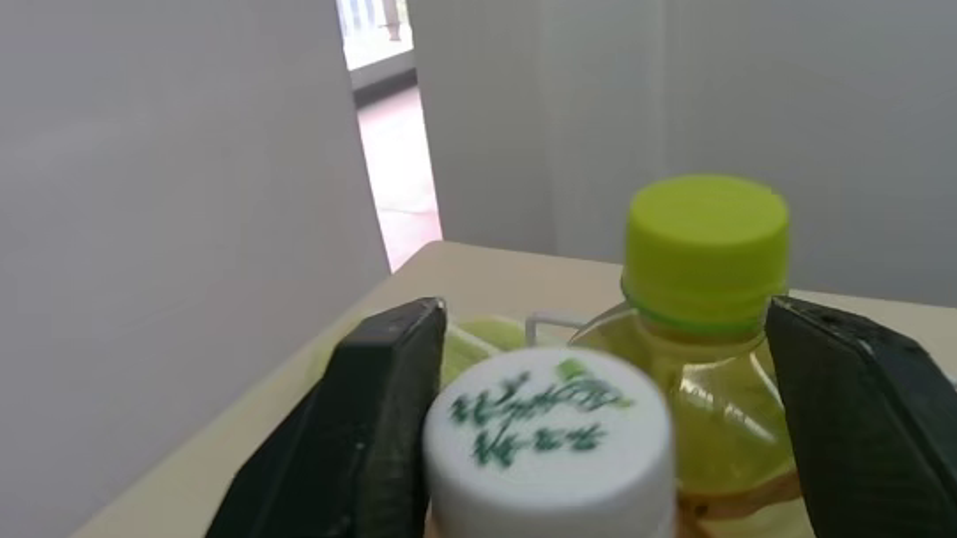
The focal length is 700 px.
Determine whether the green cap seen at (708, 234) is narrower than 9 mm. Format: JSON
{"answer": false}
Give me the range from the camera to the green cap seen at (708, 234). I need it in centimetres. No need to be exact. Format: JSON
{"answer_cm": 10}
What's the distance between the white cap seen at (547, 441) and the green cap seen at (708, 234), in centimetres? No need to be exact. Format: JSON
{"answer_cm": 4}
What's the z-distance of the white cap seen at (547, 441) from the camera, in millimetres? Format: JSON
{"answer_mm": 75}
